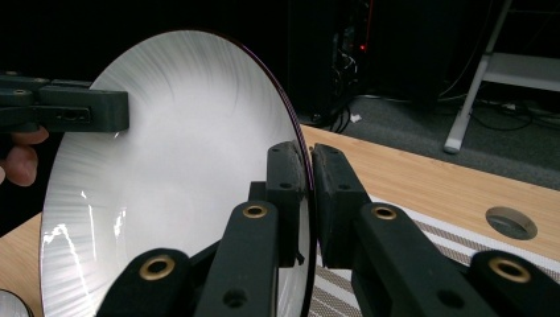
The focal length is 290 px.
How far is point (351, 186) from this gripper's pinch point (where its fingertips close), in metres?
0.037

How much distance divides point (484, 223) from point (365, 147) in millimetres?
193

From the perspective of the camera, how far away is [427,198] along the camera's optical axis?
37.3 cm

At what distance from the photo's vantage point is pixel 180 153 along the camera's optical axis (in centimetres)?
16.6

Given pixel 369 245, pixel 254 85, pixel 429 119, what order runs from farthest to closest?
1. pixel 429 119
2. pixel 254 85
3. pixel 369 245

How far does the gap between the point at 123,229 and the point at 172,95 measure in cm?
8.7

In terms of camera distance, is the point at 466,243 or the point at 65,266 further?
the point at 466,243

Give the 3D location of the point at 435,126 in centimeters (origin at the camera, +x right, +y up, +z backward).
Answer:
(88.2, 18.4, -161.4)

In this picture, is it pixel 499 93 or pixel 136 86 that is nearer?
pixel 136 86

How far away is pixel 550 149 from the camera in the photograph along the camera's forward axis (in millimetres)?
1375

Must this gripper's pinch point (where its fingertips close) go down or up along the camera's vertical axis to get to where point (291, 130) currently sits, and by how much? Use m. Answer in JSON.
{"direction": "up", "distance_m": 0.018}

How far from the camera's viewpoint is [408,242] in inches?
2.38

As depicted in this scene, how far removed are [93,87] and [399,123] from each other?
171.0cm

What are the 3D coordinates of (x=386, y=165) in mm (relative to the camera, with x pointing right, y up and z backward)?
(161, -11, -430)

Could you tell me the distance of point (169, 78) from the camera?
0.530ft

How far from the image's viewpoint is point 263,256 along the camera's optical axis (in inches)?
2.24

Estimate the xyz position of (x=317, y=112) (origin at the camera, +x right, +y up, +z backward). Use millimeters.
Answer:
(216, 255, -1605)

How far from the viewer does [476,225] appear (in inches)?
13.23

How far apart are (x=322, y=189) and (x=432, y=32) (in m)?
1.599

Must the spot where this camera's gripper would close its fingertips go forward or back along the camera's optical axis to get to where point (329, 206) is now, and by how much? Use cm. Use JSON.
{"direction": "back", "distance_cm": 3.6}

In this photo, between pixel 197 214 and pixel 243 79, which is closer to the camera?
pixel 243 79

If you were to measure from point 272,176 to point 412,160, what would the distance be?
408mm

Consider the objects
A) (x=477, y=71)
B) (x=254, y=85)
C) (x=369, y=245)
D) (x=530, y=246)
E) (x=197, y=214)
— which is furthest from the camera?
(x=477, y=71)

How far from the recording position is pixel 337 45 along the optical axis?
164.4cm

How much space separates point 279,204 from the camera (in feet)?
0.249

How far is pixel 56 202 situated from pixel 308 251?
0.175 meters

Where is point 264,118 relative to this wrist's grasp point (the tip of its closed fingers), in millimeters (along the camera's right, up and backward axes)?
(-15, 25, -17)
